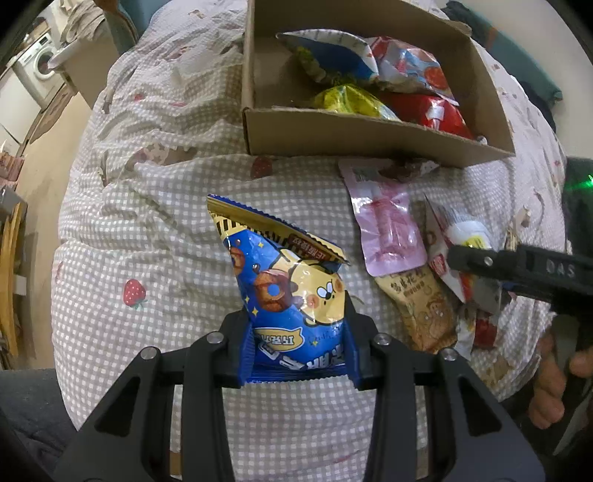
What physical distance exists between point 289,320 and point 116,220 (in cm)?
18.3

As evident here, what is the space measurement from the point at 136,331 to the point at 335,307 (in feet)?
0.520

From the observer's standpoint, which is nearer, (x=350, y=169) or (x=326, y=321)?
(x=326, y=321)

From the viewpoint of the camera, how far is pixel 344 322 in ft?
0.299

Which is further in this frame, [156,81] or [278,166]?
[156,81]

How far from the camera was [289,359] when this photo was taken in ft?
0.272

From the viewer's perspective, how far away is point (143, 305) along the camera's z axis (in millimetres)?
148

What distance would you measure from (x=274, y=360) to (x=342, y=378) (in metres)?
0.095

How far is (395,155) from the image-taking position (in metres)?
0.195

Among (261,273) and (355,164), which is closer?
(261,273)

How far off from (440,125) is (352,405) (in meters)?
0.270

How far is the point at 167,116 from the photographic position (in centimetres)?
19.5

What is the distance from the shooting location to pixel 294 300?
0.086 m

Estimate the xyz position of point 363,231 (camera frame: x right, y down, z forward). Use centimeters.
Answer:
(5.3, -0.5, 18.1)

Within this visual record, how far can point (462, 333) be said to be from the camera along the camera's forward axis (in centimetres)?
15.2

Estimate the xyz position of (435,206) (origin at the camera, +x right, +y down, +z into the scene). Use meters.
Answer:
(0.124, -0.028, 0.177)

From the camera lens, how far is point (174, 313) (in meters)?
0.151

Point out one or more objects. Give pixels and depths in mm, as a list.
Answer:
- pink packet (389, 230): 184 mm
- tan packet (426, 304): 164 mm
- checked bedspread (167, 223): 158 mm
- cardboard box (371, 135): 147 mm
